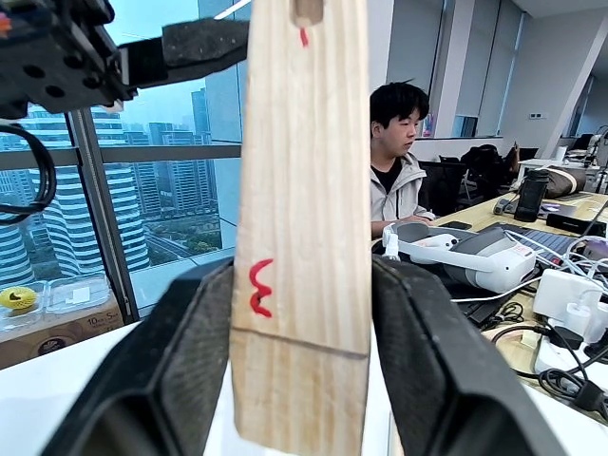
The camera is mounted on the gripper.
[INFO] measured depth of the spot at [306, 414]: 8.4 cm.
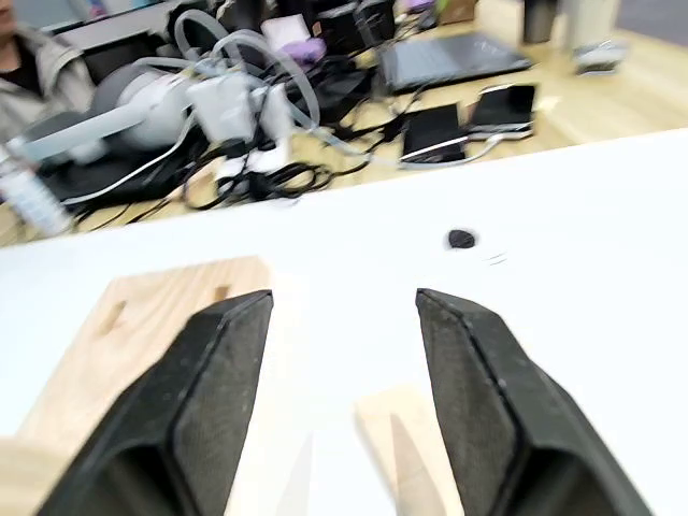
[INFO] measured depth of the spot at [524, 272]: 24.0 cm.
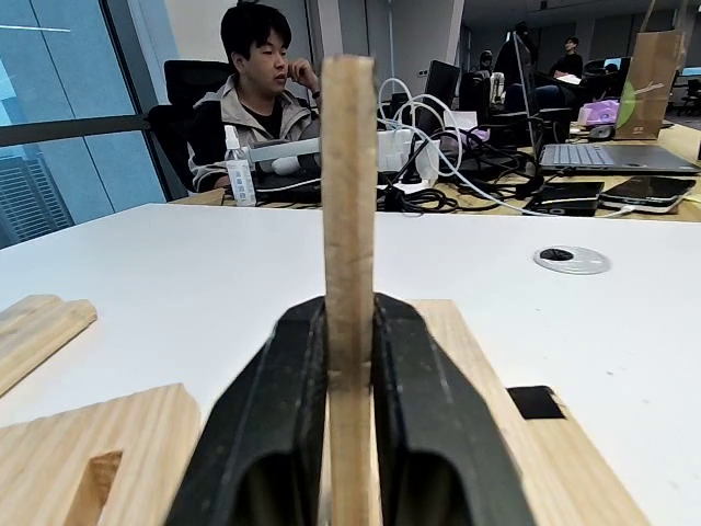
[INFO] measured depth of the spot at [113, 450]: 11.8 cm.
